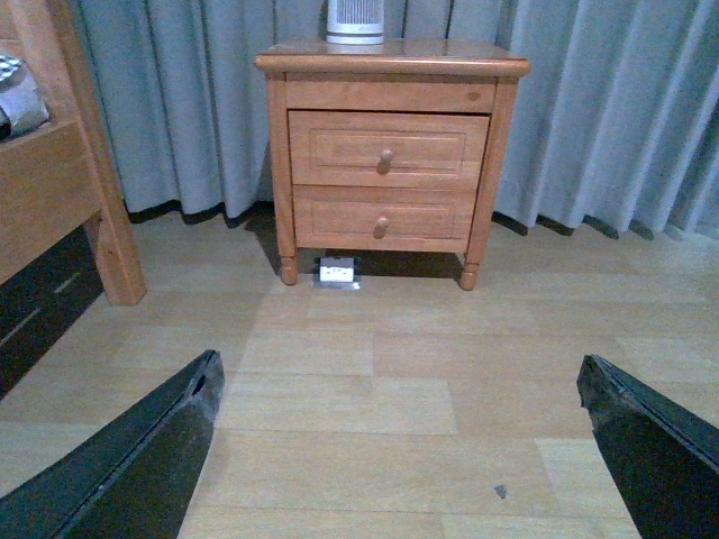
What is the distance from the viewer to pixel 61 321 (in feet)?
3.00

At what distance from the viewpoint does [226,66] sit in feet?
3.33

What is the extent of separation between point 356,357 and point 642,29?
38.33 inches

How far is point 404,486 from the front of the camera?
62.3cm

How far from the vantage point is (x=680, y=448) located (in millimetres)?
73

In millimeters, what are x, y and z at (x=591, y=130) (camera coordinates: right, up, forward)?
(582, 364, 1114)

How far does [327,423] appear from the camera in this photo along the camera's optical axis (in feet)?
2.34

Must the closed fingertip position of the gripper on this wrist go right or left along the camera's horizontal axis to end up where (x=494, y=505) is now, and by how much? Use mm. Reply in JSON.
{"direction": "right", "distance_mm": 174}

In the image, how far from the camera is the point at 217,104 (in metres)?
1.06

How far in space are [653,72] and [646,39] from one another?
0.08 meters

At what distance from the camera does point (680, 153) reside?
1121 millimetres

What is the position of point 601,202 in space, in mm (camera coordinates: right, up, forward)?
(704, 213, 1294)

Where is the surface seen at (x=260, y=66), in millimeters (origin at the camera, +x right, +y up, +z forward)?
(-169, 357, 762)

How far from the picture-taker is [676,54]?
1.01 m

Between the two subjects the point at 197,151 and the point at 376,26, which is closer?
the point at 376,26

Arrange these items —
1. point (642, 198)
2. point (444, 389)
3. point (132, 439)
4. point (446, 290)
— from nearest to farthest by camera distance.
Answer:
1. point (132, 439)
2. point (444, 389)
3. point (446, 290)
4. point (642, 198)

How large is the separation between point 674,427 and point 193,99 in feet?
3.94

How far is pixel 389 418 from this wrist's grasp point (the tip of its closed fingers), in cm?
66.1

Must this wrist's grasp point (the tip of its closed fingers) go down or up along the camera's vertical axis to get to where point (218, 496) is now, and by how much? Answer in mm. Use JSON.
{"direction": "down", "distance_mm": 278}

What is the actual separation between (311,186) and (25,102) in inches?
18.78

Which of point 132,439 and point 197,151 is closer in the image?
point 132,439

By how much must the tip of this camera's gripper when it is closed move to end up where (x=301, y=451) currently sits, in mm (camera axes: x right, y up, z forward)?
(-95, -242, 566)

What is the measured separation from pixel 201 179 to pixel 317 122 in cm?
51.2

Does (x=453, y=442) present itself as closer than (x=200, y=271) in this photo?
Yes

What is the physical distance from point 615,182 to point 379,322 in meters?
0.82

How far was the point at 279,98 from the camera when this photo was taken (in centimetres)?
79.9

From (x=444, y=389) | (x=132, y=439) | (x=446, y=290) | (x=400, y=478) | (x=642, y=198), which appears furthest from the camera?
(x=642, y=198)
